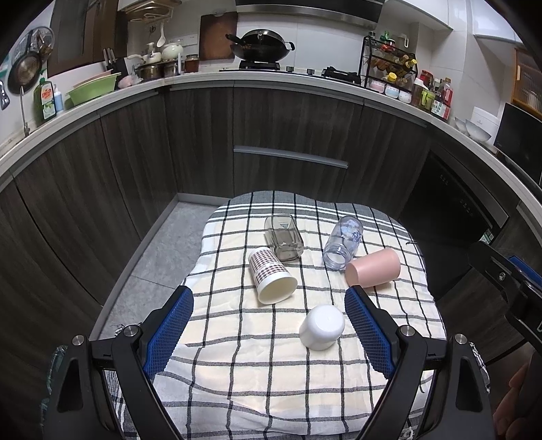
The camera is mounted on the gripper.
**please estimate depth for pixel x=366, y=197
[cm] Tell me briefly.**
Around 110.7 centimeters.

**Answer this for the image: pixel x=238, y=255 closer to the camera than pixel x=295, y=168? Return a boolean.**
True

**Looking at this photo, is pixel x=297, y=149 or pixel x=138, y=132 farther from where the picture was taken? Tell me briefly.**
I think pixel x=297, y=149.

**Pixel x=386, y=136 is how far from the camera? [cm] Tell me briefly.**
Its depth is about 86.2 centimeters.

